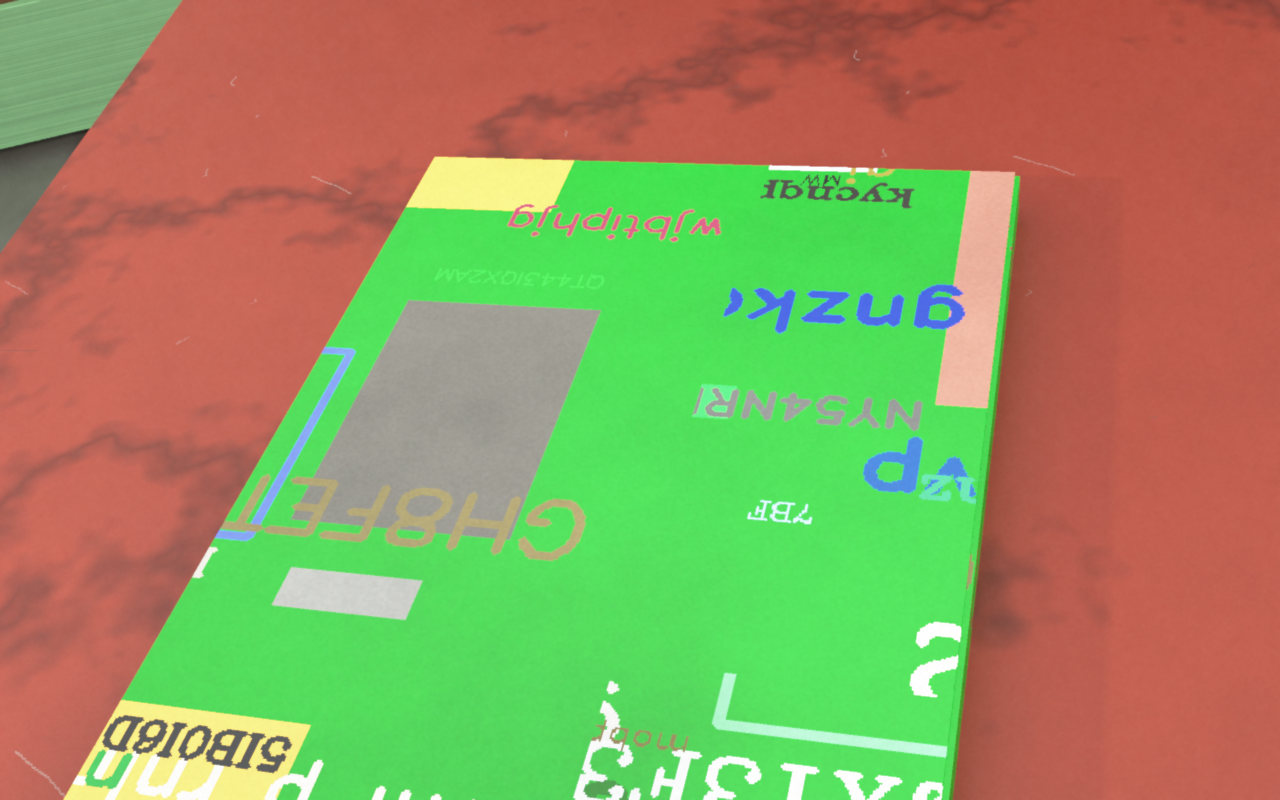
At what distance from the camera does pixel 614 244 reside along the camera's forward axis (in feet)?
1.056

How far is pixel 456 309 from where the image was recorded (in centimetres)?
31.3

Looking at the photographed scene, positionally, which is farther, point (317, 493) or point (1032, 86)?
point (1032, 86)

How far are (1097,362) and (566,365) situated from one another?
100 mm

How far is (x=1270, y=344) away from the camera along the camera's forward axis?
0.288 meters

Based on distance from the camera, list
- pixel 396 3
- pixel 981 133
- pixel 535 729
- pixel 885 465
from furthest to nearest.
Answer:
1. pixel 396 3
2. pixel 981 133
3. pixel 885 465
4. pixel 535 729

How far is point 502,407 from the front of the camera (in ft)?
0.948

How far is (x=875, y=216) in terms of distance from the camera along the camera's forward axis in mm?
317

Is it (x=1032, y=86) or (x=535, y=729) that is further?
(x=1032, y=86)

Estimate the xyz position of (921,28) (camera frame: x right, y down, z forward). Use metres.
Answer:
(0.070, -0.093, 0.388)

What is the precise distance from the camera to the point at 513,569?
0.259 meters

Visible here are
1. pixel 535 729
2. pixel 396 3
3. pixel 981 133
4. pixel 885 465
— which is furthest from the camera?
pixel 396 3

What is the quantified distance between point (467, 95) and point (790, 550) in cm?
18.6

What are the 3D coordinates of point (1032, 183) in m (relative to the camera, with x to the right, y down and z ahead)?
(0.084, -0.047, 0.335)

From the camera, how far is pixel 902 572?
247mm

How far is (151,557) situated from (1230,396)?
0.198 meters

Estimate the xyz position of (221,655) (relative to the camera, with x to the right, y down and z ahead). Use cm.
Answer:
(-6.8, 4.2, 25.3)

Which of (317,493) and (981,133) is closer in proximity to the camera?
(317,493)

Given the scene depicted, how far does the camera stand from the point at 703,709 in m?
0.233

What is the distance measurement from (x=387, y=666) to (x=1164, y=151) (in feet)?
0.663

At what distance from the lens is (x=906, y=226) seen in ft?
1.028

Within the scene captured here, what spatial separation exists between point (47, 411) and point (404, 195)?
94mm

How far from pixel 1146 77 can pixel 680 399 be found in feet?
0.498
